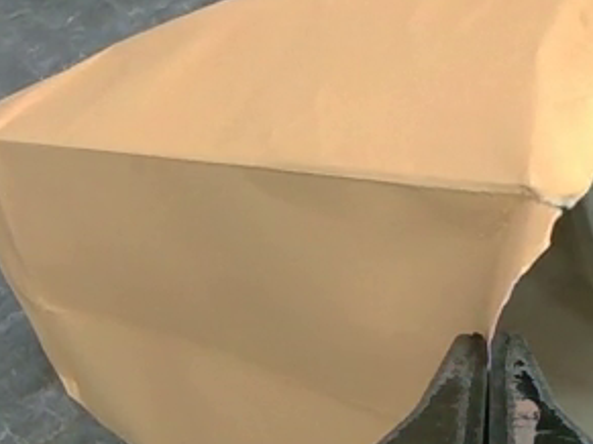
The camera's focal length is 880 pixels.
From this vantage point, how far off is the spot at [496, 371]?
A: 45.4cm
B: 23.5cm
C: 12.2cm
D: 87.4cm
C: 12.2cm

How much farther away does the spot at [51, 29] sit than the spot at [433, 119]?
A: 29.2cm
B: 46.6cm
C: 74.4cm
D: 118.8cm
A: 29.2cm

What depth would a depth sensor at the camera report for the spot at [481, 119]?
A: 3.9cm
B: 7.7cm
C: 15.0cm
C: 15.0cm

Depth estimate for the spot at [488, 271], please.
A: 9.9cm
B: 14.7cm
B: 14.7cm

